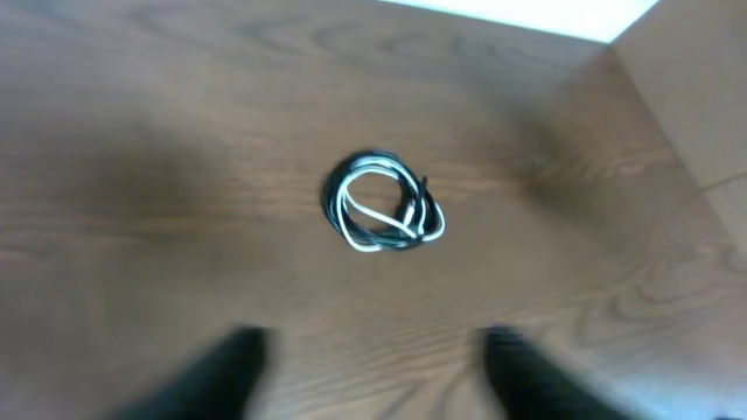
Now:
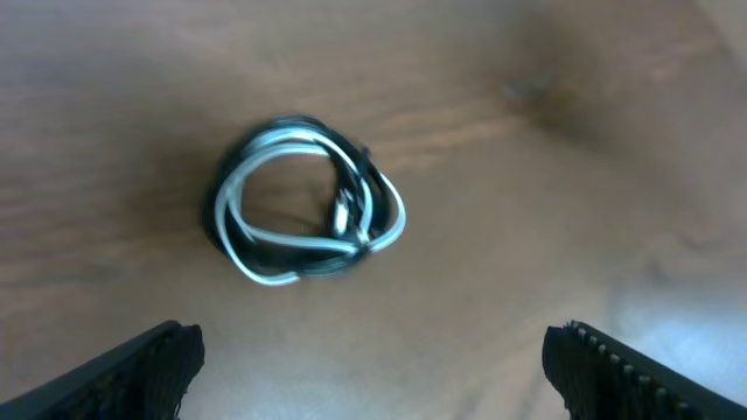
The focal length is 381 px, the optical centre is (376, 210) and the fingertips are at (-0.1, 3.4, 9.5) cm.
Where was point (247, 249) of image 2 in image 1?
[350, 224]
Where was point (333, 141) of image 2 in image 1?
[403, 169]
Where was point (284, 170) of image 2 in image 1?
[371, 183]
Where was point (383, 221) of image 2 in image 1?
[431, 226]
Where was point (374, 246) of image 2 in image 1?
[425, 238]
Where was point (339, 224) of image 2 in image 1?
[406, 217]
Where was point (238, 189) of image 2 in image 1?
[348, 186]
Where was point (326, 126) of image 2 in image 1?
[399, 160]
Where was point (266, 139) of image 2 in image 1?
[363, 161]
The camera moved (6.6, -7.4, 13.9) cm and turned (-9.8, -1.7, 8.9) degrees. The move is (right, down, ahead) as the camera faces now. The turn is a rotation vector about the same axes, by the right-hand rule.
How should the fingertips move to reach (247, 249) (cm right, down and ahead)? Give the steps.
In image 1: (350, 224)
Lens distortion: small
Corrected for the turn = (350, 224) rotated by (9.8, 1.7, -8.9) degrees = (359, 162)
Disparity in x = 359 - 247 = 112 px
Pixels from centre = 359 - 376 = -17 px
Depth = (focal length * move right - pixels from centre * move ahead) / disparity = (381 * 6.6 - (-17) * 13.9) / 112 = (2514.6 - (-236.3)) / 112 = 2750.9 / 112 = 24.6 cm
Right of the camera = (x - centre x) * depth / focal length = (247 - 376) * 24.6 / 381 = -8.3 cm
Down from the camera = (y - centre y) * depth / focal length = (249 - 210) * 24.6 / 381 = 2.5 cm
Offset = (right, down, depth) - fingertips = (-8.3, 2.5, 24.6) - (-0.1, 3.4, 9.5) = (-8.2, -0.9, 15.1) cm
Would closing now pinch that exact spot? no
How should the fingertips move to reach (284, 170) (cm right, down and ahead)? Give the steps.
In image 1: (371, 183)
Lens distortion: small
Corrected for the turn = (371, 183) rotated by (9.8, 1.7, -8.9) degrees = (373, 117)
Disparity in x = 373 - 284 = 89 px
Pixels from centre = 373 - 376 = -3 px
Depth = (focal length * move right - pixels from centre * move ahead) / disparity = (381 * 6.6 - (-3) * 13.9) / 89 = (2514.6 - (-41.7)) / 89 = 2556.3 / 89 = 28.7 cm
Right of the camera = (x - centre x) * depth / focal length = (284 - 376) * 28.7 / 381 = -6.9 cm
Down from the camera = (y - centre y) * depth / focal length = (170 - 210) * 28.7 / 381 = -3.0 cm
Offset = (right, down, depth) - fingertips = (-6.9, -3.0, 28.7) - (-0.1, 3.4, 9.5) = (-6.8, -6.4, 19.2) cm
Would closing now pinch that exact spot? no
